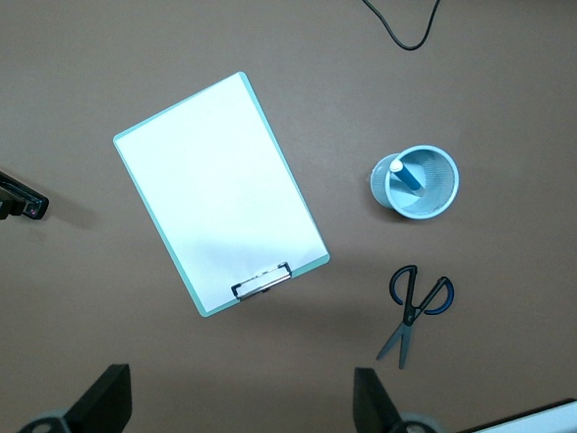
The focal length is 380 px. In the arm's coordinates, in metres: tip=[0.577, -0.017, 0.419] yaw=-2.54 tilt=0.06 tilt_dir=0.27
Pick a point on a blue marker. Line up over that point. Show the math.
Blue marker: pixel (400, 170)
Spot straight below the gripper: (275, 250)
Offset right in the picture ≈ 0.163 m
Offset up in the picture ≈ 0.112 m
Picture right, in the arm's axes = (cos(yaw), sin(yaw)) = (cos(-2.54), sin(-2.54)) = (-0.824, -0.566)
Picture up, in the arm's axes = (-sin(yaw), cos(yaw)) = (0.566, -0.824)
Move = offset right * picture right + offset up * picture up = 0.163 * (-0.824, -0.566) + 0.112 * (0.566, -0.824) = (-0.071, -0.185) m
New position = tip + move = (0.577, -0.017) + (-0.071, -0.185) = (0.506, -0.202) m
Distance to move = sqrt((-0.071)^2 + (-0.185)^2) = 0.198 m
Lined up before the move (within 0.02 m)? 0.198 >= 0.02, so no
